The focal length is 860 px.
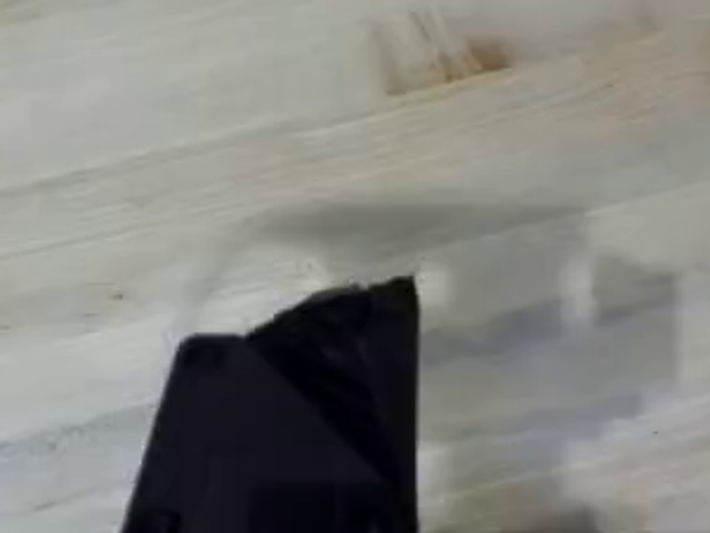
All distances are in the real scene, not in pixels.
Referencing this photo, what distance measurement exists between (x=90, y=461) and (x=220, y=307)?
0.11m

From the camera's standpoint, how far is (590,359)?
0.49m

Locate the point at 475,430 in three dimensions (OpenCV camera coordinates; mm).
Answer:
(70, 94, 493)

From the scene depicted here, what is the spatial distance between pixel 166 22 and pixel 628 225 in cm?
29.3

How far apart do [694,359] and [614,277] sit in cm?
6.6

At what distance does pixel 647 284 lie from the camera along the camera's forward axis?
487 millimetres

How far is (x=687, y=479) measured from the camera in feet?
1.59

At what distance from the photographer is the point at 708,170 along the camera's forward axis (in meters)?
0.48

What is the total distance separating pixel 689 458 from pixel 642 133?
0.623 feet

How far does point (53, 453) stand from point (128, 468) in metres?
0.04

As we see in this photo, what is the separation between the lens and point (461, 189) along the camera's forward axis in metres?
0.49

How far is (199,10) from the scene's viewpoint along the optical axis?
0.50 meters

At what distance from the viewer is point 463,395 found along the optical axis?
494mm

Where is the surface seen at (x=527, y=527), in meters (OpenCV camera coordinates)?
(0.099, 0.149, 0.492)

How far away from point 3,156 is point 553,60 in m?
0.32

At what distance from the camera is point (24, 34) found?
1.665ft

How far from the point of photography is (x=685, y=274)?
48.6 cm

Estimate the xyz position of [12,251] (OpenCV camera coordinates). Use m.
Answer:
(-0.195, -0.009, 0.508)
